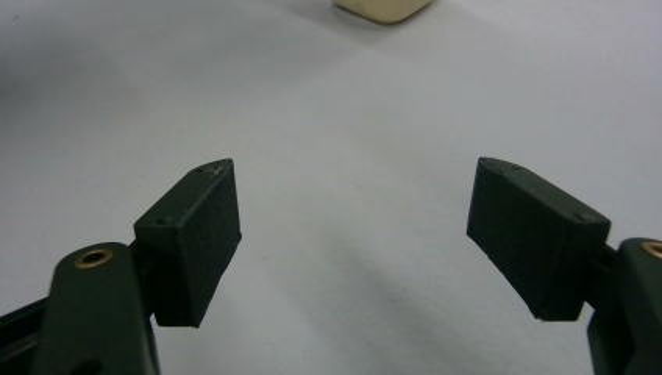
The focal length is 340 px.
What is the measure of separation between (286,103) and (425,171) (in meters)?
0.103

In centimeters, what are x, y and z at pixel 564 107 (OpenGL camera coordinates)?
(14.4, 4.9, -20.7)

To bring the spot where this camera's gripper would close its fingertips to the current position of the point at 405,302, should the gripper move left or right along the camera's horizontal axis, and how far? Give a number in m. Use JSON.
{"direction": "right", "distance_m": 0.023}

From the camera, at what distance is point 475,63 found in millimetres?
238

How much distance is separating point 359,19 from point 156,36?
6.85 inches

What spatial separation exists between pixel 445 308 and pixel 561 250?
79mm

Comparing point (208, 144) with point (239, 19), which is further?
point (239, 19)

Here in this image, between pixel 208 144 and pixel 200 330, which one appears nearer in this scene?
pixel 200 330

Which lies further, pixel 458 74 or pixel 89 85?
pixel 89 85

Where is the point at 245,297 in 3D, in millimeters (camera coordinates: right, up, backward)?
(-38, -49, -151)

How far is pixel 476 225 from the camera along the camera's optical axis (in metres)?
0.101

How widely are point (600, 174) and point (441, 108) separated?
91 mm

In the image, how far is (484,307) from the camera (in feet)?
0.462

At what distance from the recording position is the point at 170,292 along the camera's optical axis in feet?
0.239

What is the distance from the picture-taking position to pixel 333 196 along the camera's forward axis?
18.0 centimetres

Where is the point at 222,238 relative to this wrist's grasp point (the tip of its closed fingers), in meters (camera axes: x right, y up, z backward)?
(-0.038, -0.007, 0.022)

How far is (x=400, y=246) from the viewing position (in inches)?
6.31

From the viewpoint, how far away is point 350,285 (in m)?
0.151

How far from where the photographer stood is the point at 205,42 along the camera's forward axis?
0.912ft

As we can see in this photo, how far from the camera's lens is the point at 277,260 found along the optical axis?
0.161 metres

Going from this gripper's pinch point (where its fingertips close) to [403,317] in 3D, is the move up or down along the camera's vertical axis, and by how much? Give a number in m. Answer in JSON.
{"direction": "down", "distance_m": 0.048}

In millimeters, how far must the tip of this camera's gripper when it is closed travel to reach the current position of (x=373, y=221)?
59

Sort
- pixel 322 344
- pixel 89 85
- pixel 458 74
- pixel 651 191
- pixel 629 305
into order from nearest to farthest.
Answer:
pixel 629 305, pixel 322 344, pixel 651 191, pixel 458 74, pixel 89 85

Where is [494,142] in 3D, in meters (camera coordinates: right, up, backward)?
(0.094, 0.025, -0.194)

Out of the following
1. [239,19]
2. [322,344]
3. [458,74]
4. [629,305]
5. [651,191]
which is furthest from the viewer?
[239,19]

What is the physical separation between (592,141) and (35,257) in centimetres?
30.4

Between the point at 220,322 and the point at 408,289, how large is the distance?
8.2 cm
